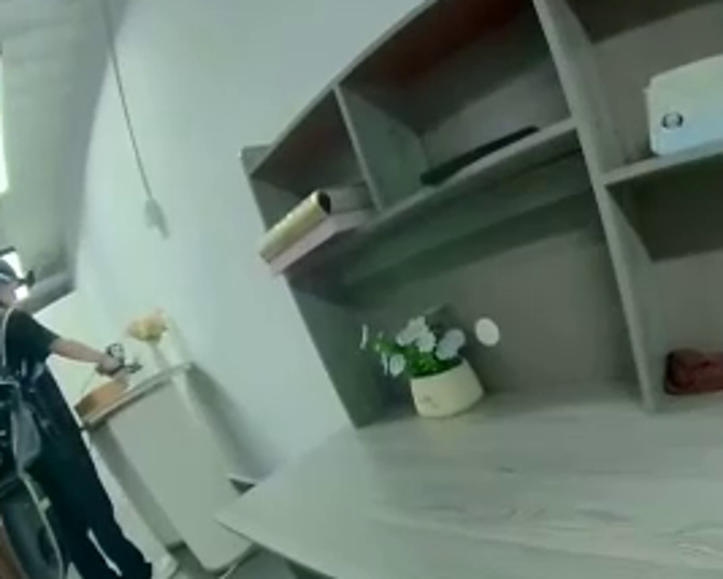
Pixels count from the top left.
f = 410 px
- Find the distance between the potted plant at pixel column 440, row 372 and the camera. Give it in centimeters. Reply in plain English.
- It's 64.7 cm away.
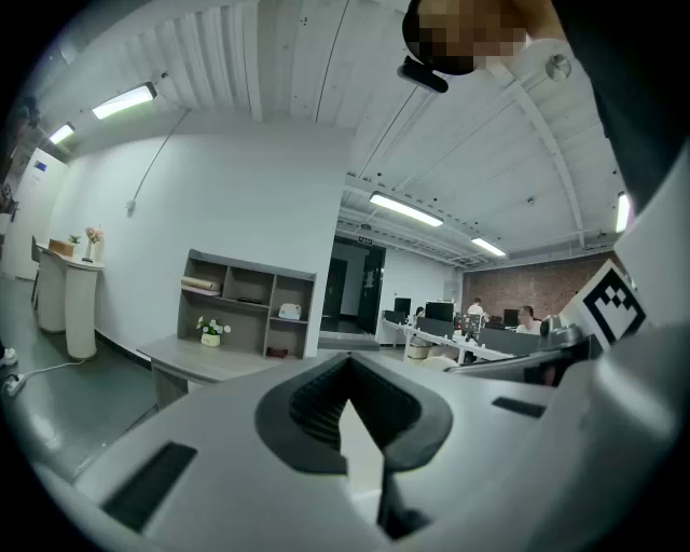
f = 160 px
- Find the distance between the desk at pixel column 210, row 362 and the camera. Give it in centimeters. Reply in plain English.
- It's 62.3 cm away.
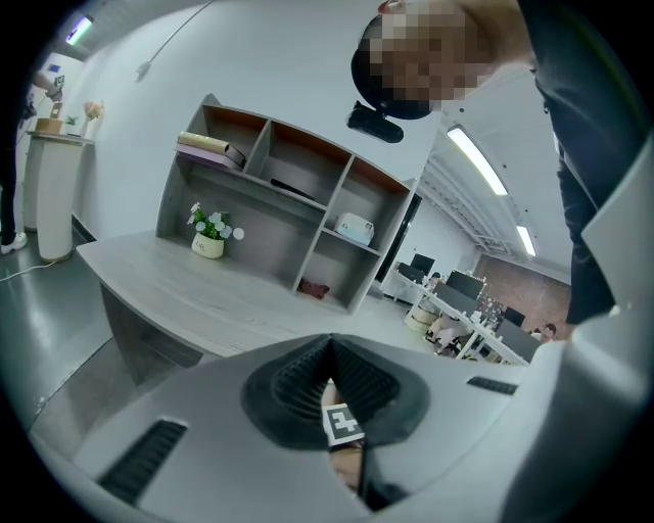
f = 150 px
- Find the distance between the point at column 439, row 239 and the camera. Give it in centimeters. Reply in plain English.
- It's 350.2 cm away.
